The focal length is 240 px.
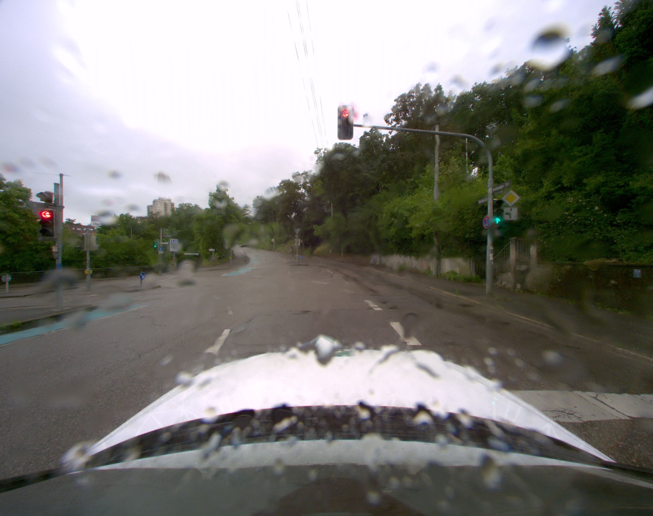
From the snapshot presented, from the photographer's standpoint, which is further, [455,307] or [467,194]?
[467,194]

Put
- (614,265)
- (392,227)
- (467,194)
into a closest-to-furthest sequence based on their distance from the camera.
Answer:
1. (614,265)
2. (467,194)
3. (392,227)

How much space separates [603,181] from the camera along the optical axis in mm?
6928

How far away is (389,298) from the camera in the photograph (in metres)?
8.81

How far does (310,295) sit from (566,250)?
329 inches

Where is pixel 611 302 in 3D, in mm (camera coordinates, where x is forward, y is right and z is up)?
(6200, 7122, -1153)

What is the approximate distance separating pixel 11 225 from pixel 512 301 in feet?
114

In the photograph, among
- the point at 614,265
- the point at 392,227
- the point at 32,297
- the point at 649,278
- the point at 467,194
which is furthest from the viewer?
the point at 392,227

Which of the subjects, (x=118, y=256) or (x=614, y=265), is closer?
(x=614, y=265)

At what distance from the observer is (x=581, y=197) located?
750cm

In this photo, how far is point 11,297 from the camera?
12.6 metres

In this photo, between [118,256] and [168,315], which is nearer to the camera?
[168,315]

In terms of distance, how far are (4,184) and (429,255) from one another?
35473 millimetres

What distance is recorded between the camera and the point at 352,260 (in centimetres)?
3402

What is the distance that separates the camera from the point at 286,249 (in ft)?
203

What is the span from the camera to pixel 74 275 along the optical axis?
2146cm

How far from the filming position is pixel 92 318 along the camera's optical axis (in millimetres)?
6920

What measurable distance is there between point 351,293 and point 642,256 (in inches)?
305

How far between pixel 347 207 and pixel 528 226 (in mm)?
28430

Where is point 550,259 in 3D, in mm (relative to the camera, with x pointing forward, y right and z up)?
(7995, 7185, -109)

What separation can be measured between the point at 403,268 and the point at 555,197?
43.1 ft

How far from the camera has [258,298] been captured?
9019 mm

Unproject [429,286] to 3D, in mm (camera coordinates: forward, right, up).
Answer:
(11101, 4476, -1321)
